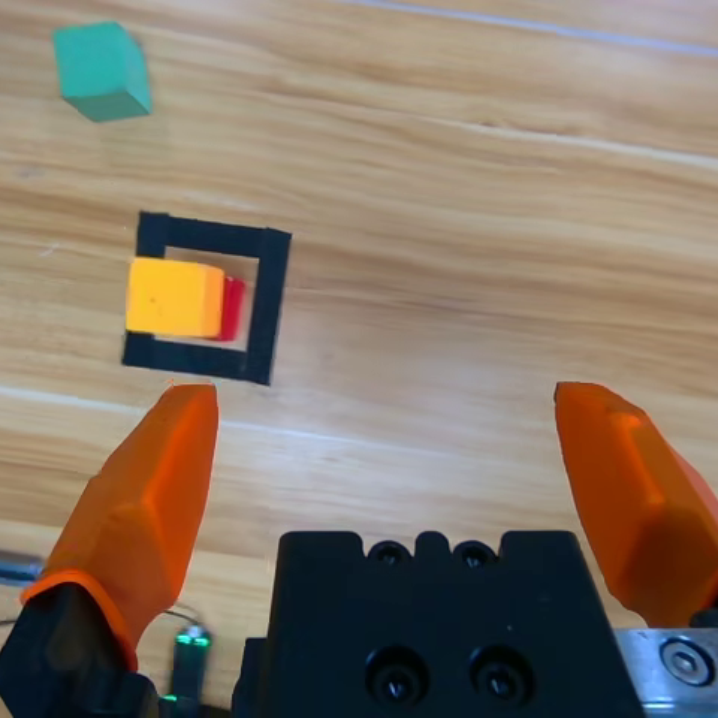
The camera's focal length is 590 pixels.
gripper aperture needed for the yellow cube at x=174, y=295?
4.9 centimeters

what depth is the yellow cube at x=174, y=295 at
31.0 centimeters

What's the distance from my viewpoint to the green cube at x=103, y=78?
34.1 centimeters

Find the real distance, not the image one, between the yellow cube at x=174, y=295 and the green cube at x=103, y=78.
14.5 centimeters

